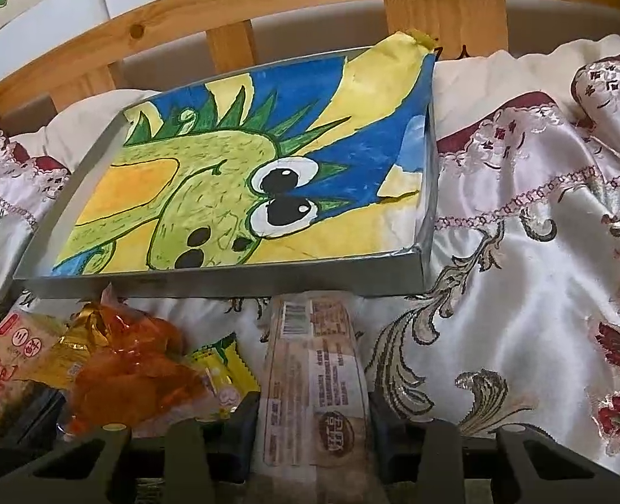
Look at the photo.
Which one's nearer, the spot at pixel 95,412 or the spot at pixel 231,222?
the spot at pixel 95,412
How far apart are the spot at pixel 310,433 and the spot at pixel 231,222 in real space, point to point?
approximately 22.2 cm
Need depth of the spot at pixel 607,213 from the camera.
approximately 17.2 cm
Of the spot at pixel 532,229 and the spot at pixel 310,433, is the latter farther from the camera? Return a boolean.
false
From the camera, how far is the spot at pixel 265,56?
approximately 42.4 cm
what is distance of the spot at pixel 475,129 to the camera
approximately 27.7 cm
